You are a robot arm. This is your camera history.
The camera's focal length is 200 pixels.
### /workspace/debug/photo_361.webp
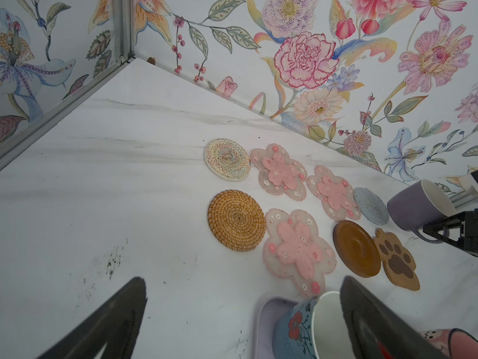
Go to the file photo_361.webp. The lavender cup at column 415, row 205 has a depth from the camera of 425 mm.
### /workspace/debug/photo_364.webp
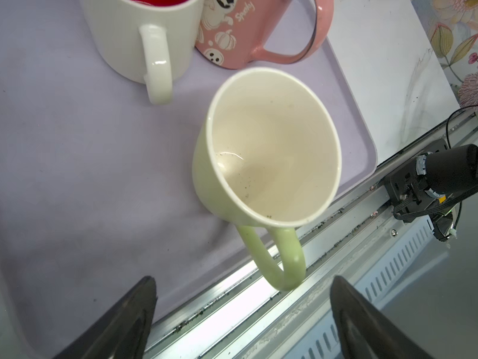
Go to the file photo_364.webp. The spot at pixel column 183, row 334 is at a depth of 166 mm.
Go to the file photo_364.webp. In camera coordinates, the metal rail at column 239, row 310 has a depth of 186 mm.
